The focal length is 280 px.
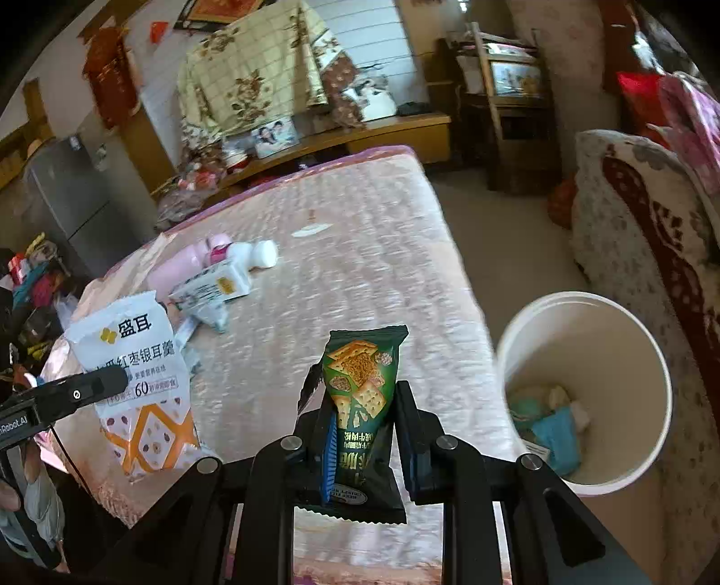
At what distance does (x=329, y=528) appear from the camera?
5.23 inches

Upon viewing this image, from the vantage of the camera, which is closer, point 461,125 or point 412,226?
point 412,226

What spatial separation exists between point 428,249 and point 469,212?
3.316 feet

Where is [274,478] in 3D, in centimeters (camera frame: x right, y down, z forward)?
(-2.2, 4.7, 5.8)

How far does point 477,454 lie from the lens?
6.5cm

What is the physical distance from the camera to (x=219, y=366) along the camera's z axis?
10.66 inches

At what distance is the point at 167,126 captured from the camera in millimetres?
1319

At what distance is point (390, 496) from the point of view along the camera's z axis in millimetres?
80

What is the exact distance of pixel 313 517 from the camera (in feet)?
0.461

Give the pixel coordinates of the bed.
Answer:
(360, 251)

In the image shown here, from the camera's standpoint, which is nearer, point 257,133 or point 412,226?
point 412,226

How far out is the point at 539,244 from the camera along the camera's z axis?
911 mm

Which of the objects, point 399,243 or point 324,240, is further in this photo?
point 324,240

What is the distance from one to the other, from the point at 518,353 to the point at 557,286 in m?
0.597

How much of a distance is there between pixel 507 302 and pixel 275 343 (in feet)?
2.434

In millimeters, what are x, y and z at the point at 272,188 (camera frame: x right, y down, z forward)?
(-238, -288, 701)

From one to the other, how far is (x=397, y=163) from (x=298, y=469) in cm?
61.3

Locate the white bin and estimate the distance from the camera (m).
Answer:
(586, 387), 0.350 m

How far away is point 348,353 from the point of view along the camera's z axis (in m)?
0.107
